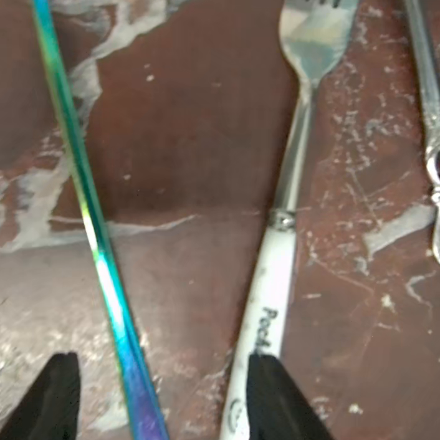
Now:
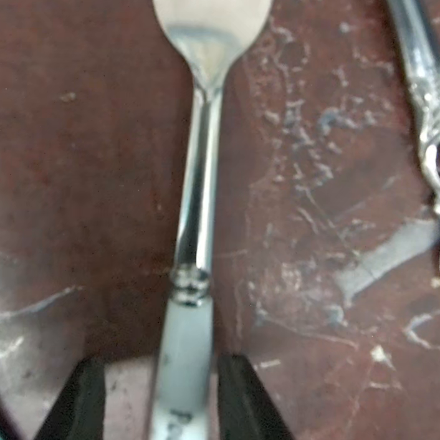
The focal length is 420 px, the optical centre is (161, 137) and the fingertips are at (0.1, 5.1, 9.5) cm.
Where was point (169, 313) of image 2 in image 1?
[267, 237]
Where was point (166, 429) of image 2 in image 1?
[258, 322]
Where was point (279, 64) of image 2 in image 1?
[345, 86]
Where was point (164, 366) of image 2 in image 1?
[260, 276]
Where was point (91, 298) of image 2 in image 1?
[205, 225]
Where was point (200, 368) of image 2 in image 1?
[285, 281]
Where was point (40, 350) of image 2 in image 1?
[165, 259]
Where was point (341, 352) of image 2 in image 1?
[362, 295]
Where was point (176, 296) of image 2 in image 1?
[275, 224]
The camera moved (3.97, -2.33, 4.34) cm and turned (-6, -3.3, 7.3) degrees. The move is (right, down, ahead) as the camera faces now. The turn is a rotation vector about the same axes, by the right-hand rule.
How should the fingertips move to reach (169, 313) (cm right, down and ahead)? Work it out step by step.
In image 1: (267, 237)
Lens distortion: small
Corrected for the turn = (267, 237) rotated by (6, 3.3, -7.3) degrees = (300, 177)
Shift in y = 177 - 313 = -136 px
Pixels from centre = 177 - 137 = 40 px
Depth = (focal length * move down - pixels from centre * move ahead) / shift = (420 * (-2.33) - 40 * 4.34) / (-136) = (-978.6 - 173.6) / (-136) = -1152.2 / (-136) = 8.5 cm
Right of the camera: about 0.2 cm
Down from the camera: about 3.3 cm
From the fingertips = (right, down, depth) - fingertips = (0.2, 3.3, 8.5) - (0.1, 5.1, 9.5) = (0.1, -1.8, -1.0) cm
Between the fingers? no
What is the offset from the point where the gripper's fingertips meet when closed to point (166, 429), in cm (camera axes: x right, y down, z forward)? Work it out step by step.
In image 1: (258, 322)
Lens distortion: small
Corrected for the turn = (258, 322) rotated by (6, 3.3, -7.3) degrees = (299, 259)
Shift in y = 259 - 429 = -170 px
Pixels from centre = 259 - 137 = 122 px
Depth = (focal length * move down - pixels from centre * move ahead) / shift = (420 * (-2.33) - 122 * 4.34) / (-170) = (-978.6 - 529.48) / (-170) = -1508.08 / (-170) = 8.9 cm
Right of the camera: about 0.1 cm
Down from the camera: about 5.8 cm
From the fingertips = (right, down, depth) - fingertips = (0.1, 5.8, 8.9) - (0.1, 5.1, 9.5) = (0.0, 0.7, -0.6) cm
Between the fingers? yes
